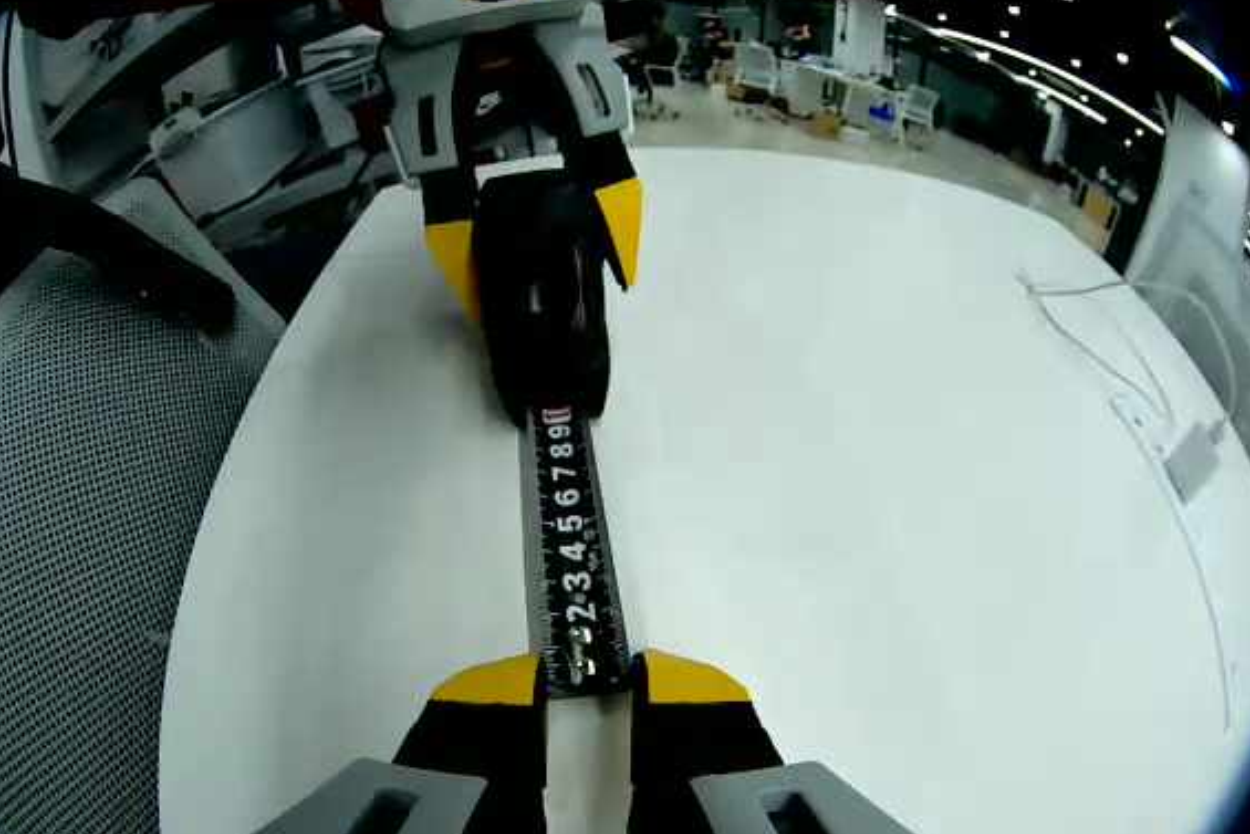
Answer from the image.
Question: How far from the camera would you say the tape measure near [582, 644] is?
Answer: From the viewpoint of this photo, the tape measure near [582, 644] is 11.7 centimeters away.

Question: Hey, how wide's the tape measure near [582, 644]?
Answer: The tape measure near [582, 644] is roughly 2.4 centimeters across.

